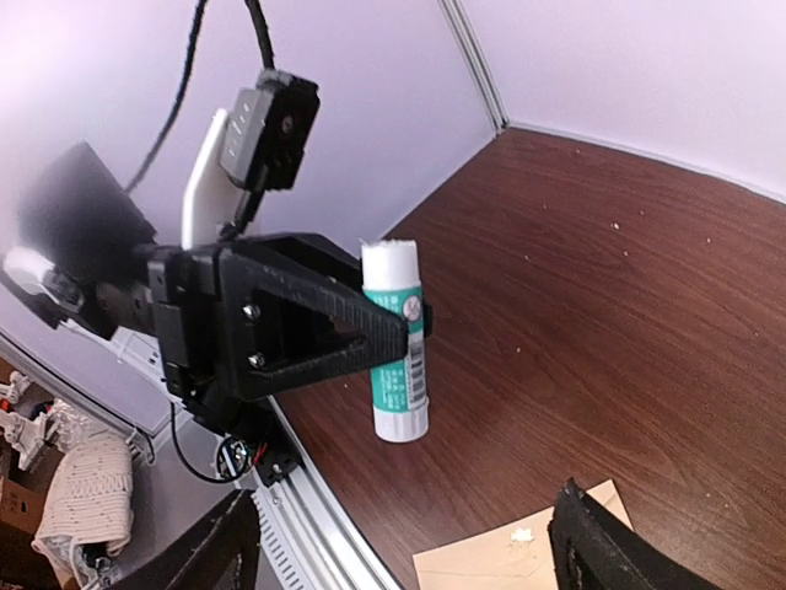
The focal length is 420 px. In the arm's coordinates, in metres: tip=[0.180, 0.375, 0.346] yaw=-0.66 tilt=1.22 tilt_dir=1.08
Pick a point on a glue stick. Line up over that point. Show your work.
Glue stick: at (391, 277)
Going straight down, the gripper lands at: (557, 574)
Error right in the picture ≈ -0.006 m
Error up in the picture ≈ 0.089 m
Picture right, in the arm's axes = (cos(yaw), sin(yaw)) = (cos(-0.66), sin(-0.66)) = (0.790, -0.613)
Picture up, in the arm's axes = (-sin(yaw), cos(yaw)) = (0.613, 0.790)
Move = error right * picture right + error up * picture up = -0.006 * (0.790, -0.613) + 0.089 * (0.613, 0.790) = (0.050, 0.074) m
New position = tip + move = (0.180, 0.375) + (0.050, 0.074) = (0.230, 0.449) m
Distance to move = sqrt(0.050^2 + 0.074^2) = 0.089 m
Lined up to begin with (within 0.02 m)? 0.089 >= 0.02, so no
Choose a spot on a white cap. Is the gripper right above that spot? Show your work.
White cap: at (394, 427)
Going straight down, the gripper lands at: (557, 574)
Error right in the picture ≈ -0.026 m
Error up in the picture ≈ 0.052 m
Picture right, in the arm's axes = (cos(yaw), sin(yaw)) = (cos(-0.66), sin(-0.66)) = (0.790, -0.613)
Picture up, in the arm's axes = (-sin(yaw), cos(yaw)) = (0.613, 0.790)
Move = error right * picture right + error up * picture up = -0.026 * (0.790, -0.613) + 0.052 * (0.613, 0.790) = (0.011, 0.057) m
New position = tip + move = (0.180, 0.375) + (0.011, 0.057) = (0.191, 0.432) m
Distance to move = sqrt(0.011^2 + 0.057^2) = 0.058 m
Lined up (within 0.02 m)? 0.058 >= 0.02, so no
